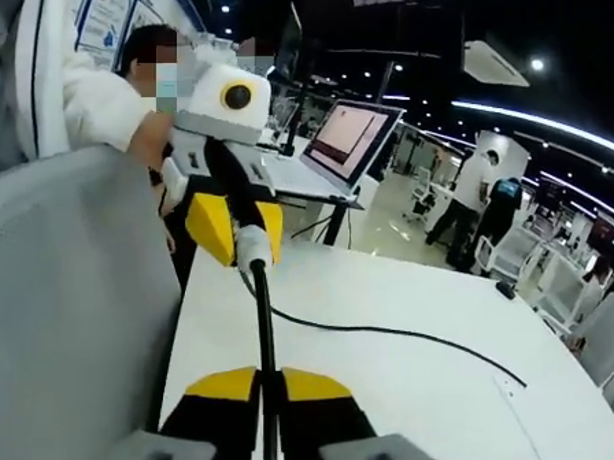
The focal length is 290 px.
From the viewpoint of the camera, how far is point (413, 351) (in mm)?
457

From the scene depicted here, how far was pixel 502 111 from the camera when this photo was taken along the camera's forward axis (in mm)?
3872

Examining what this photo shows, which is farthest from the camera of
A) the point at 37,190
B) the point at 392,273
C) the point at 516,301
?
the point at 516,301

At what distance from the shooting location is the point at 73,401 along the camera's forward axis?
150 mm

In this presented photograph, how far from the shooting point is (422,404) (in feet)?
1.127

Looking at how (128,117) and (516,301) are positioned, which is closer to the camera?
(128,117)

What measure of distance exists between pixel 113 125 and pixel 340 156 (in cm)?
58.2

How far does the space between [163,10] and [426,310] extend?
3.557 meters

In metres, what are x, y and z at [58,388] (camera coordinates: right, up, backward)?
(-0.197, -0.129, -0.139)

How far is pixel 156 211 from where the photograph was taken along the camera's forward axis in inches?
14.92

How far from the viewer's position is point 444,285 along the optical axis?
76.7 cm

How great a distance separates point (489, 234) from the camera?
258.8cm

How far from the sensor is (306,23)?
82.3 cm

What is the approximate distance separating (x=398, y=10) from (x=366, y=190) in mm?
1665

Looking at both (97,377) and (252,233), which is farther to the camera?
(97,377)

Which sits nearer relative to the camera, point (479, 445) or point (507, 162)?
point (479, 445)

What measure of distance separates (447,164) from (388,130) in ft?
17.709

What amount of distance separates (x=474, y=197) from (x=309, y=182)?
3189mm

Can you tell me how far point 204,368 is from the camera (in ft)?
0.987

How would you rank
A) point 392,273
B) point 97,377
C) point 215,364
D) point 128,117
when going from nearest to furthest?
point 97,377
point 128,117
point 215,364
point 392,273

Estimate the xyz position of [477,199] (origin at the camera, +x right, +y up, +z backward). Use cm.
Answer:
(210.4, 38.9, -307.9)

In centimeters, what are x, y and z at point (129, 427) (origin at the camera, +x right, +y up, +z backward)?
(-17.6, -20.5, -20.2)

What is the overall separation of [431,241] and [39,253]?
4.057 m
